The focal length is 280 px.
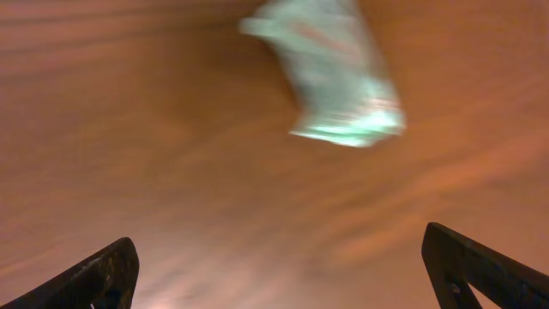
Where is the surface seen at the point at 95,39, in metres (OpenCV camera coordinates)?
(-0.115, -0.074, 0.180)

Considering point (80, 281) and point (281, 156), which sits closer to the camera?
point (80, 281)

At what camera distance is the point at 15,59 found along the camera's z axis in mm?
172

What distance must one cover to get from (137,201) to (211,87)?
3.61 inches

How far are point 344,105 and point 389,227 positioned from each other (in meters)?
0.108

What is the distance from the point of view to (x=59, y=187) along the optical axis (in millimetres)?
178

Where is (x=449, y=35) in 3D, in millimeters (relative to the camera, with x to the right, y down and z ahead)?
(147, -97, 228)

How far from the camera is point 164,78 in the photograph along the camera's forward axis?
0.189 m

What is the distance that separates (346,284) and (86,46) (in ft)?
0.820

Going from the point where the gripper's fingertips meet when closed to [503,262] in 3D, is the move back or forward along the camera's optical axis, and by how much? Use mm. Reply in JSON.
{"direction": "back", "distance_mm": 27}

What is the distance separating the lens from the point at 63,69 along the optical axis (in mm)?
177

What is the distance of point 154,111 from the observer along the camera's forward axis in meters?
0.188

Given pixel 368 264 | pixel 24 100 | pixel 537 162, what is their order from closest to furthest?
pixel 24 100, pixel 368 264, pixel 537 162

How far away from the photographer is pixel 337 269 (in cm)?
21.3

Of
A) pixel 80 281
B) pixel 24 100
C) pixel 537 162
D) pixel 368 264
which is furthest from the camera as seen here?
pixel 537 162

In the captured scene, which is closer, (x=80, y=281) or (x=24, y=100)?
(x=80, y=281)

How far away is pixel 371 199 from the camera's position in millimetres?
217

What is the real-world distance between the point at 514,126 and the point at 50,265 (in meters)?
0.373

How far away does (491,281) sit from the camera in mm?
64

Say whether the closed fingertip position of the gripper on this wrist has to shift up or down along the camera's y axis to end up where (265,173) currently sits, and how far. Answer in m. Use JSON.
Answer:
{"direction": "up", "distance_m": 0.020}

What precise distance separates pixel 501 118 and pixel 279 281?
23.2 cm

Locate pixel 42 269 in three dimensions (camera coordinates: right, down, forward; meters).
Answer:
(-0.147, 0.074, 0.177)

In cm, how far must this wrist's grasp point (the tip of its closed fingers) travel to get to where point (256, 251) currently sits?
11.3

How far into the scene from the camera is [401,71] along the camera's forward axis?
22.1 cm

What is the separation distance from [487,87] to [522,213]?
0.116 m

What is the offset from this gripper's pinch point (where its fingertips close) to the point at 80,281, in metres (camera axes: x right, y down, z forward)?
(-0.046, -0.004, -0.029)

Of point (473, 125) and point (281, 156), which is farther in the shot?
point (473, 125)
